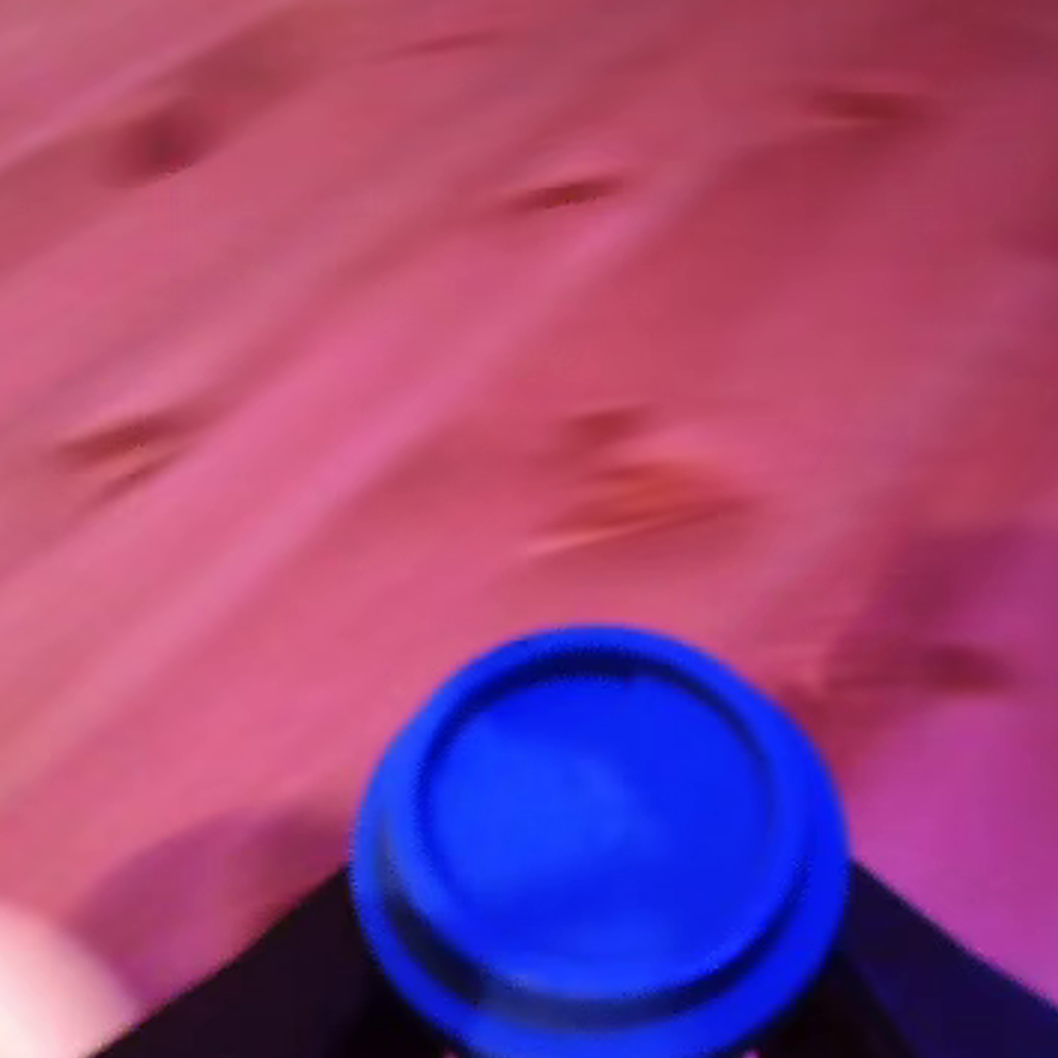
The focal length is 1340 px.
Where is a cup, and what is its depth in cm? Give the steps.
Pixel: (597, 856)
Opposite edges: (386, 759), (778, 1015)
Size in pixels = √((778 − 386)² + (1015 − 759)²) = 468 px
True size ≈ 3.3 cm
Distance from the camera = focal length × true size / size in pixels = 1340 × 3.3 / 468 = 9.4 cm
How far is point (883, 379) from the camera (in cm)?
35.9
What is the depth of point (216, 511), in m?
0.332
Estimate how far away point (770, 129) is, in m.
0.441
